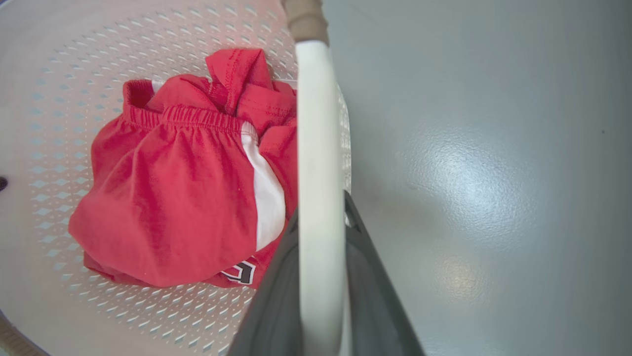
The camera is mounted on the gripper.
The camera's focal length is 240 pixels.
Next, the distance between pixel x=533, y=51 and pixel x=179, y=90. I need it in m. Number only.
0.253
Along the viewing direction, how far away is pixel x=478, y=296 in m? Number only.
0.183
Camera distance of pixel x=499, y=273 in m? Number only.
0.178
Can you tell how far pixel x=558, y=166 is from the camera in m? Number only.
0.163
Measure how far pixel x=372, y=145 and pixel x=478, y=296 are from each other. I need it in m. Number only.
0.142
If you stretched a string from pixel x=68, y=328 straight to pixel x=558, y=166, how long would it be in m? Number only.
0.359
